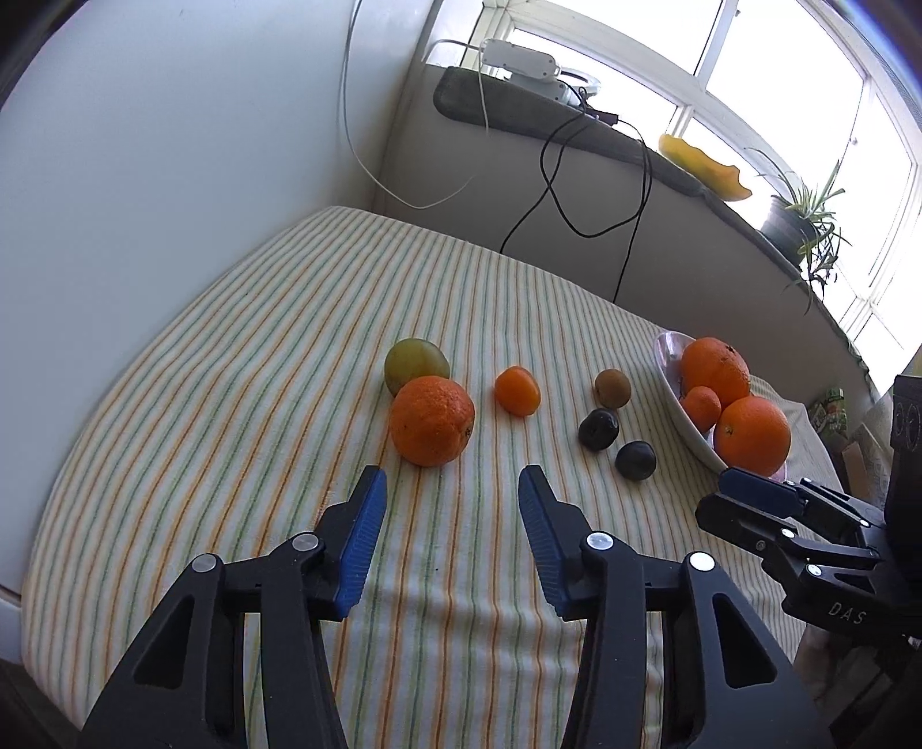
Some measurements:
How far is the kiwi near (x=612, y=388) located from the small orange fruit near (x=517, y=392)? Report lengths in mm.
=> 73 mm.
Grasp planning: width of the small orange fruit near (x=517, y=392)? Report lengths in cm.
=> 2.5 cm.
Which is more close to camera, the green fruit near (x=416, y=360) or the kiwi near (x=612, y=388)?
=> The green fruit.
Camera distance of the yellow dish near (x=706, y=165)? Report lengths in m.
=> 0.364 m.
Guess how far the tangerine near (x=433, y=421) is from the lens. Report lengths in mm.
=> 135 mm.
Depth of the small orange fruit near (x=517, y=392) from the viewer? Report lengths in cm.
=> 19.0 cm.
